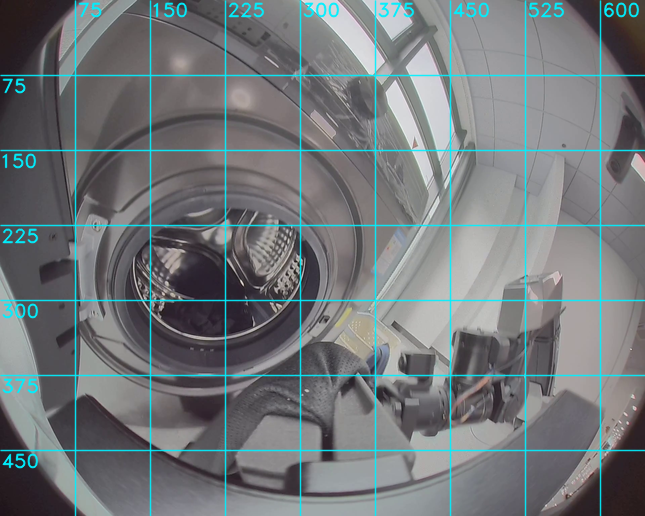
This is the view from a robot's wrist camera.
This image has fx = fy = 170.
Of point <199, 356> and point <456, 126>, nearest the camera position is point <199, 356>.
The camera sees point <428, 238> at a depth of 1904 millimeters.
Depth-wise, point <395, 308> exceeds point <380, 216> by 1868 millimeters.
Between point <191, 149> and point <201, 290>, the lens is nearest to point <191, 149>.
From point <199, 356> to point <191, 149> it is 329 millimeters.
